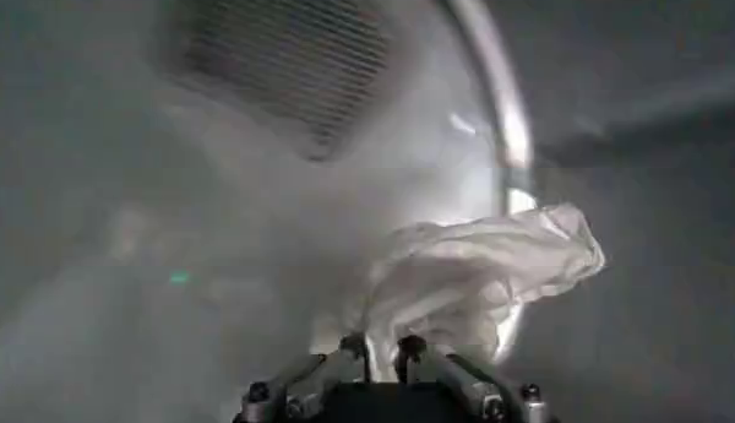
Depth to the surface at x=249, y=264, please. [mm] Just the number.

314

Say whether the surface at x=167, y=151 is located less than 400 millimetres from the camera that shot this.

yep

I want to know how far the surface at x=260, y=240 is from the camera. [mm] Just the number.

316

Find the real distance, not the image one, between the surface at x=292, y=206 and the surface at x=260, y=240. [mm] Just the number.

37

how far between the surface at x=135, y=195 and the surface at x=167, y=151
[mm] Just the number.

42

